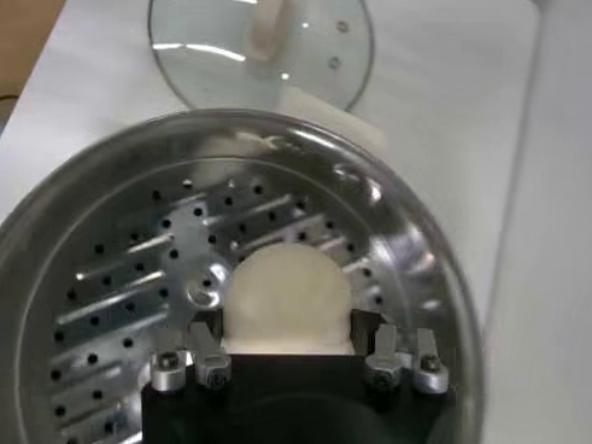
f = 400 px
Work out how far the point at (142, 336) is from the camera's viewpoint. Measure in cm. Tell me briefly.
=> 26.7 centimetres, roughly.
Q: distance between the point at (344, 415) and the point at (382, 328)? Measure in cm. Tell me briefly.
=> Looks like 6.3 centimetres.
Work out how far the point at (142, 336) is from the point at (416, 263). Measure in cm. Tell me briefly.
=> approx 19.3 centimetres
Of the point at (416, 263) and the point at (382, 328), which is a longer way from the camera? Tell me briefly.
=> the point at (416, 263)
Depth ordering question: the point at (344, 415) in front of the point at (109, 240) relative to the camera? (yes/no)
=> Yes.
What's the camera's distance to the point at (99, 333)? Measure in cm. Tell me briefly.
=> Approximately 26.1 centimetres.
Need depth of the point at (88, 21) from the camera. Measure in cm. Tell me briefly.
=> That's 44.2 centimetres.
